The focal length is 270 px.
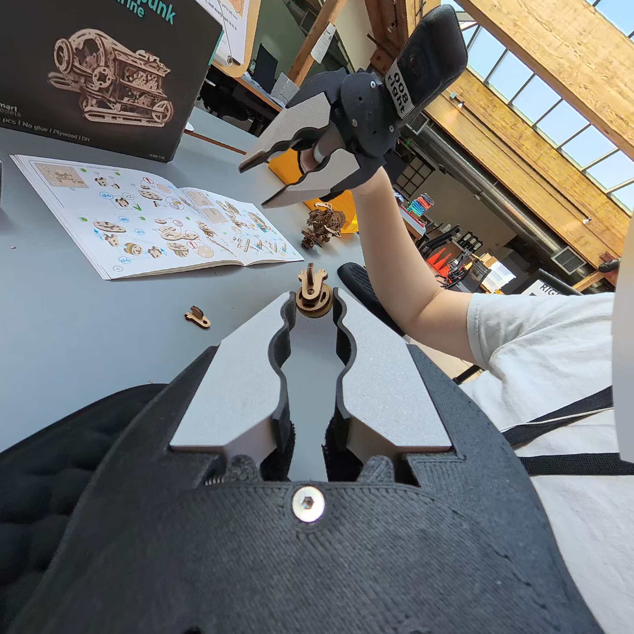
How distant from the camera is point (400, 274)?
398 millimetres

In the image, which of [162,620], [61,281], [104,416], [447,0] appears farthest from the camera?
[447,0]

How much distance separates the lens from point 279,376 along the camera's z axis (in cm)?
8.3

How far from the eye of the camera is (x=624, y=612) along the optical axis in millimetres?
158

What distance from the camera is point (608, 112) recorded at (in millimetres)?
3076

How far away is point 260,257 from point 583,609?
1.158 ft

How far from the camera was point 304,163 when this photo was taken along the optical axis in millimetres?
304

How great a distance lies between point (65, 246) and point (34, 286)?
4.6 cm

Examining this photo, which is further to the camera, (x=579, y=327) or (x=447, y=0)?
(x=447, y=0)

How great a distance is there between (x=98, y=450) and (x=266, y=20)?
22.527ft

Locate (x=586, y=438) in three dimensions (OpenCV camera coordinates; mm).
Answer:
(226, 102, 225)

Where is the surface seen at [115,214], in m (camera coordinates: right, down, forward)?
(-0.180, -0.092, 0.242)

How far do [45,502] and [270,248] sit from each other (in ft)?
1.140

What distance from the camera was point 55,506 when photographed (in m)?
0.102

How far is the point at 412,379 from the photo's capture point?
0.266 ft

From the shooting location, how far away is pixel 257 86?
2466mm

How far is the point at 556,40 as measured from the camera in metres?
3.066

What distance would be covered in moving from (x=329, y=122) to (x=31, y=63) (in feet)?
0.802

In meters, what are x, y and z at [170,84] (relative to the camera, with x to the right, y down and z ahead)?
(-0.163, -0.261, 0.303)

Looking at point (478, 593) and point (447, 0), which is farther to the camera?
point (447, 0)

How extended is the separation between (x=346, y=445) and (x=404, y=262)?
354 millimetres

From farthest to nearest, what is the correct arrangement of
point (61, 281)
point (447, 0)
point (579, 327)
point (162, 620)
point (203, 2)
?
point (447, 0) > point (203, 2) > point (579, 327) > point (61, 281) > point (162, 620)

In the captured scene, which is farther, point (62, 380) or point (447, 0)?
point (447, 0)
